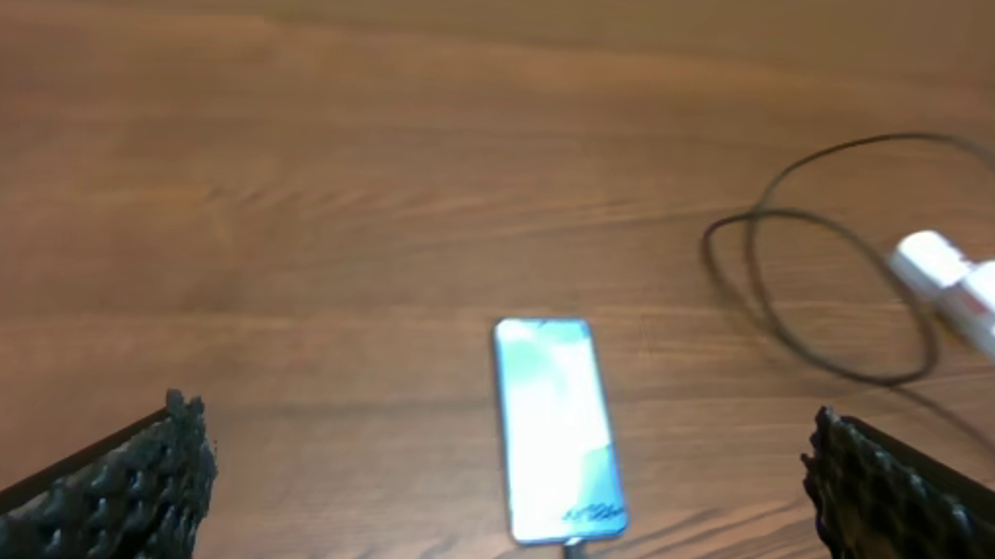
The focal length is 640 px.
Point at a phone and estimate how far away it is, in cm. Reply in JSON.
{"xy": [567, 505], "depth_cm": 40.9}
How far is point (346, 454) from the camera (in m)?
0.408
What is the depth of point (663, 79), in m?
0.768
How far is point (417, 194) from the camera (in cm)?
56.5
